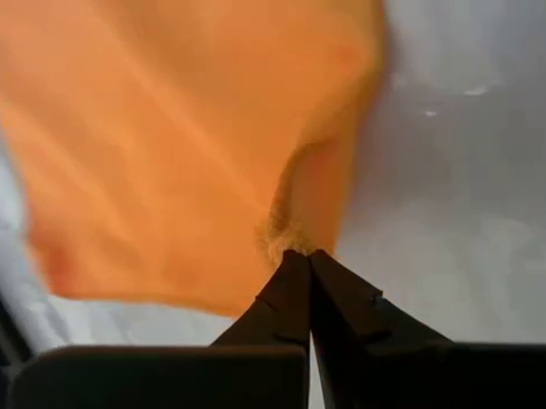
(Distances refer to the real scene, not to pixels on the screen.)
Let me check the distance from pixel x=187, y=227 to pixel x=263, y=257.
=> 4.8 cm.
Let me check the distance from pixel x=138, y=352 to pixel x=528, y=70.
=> 12.0 cm.
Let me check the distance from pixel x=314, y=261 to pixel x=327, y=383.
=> 2.9 cm.
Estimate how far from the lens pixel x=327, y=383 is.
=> 8.1 cm.
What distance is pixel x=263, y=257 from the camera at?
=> 18.2 cm.
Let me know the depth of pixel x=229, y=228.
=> 18.8 cm.
